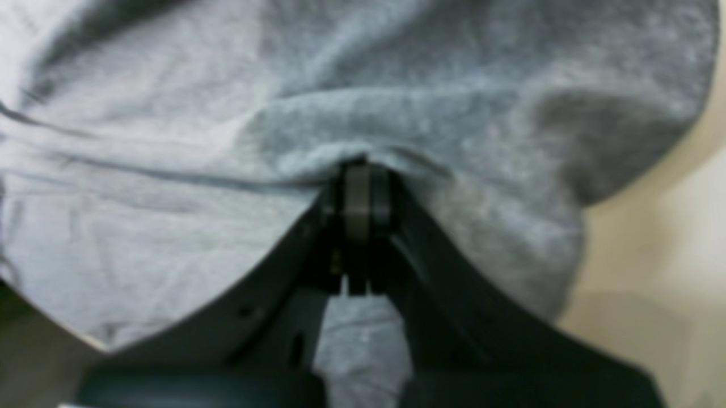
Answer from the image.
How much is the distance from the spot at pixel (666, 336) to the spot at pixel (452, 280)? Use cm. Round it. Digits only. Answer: 12
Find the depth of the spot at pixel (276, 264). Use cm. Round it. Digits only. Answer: 7
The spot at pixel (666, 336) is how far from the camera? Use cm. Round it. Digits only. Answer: 12
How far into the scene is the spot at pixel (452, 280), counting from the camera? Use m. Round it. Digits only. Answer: 0.07
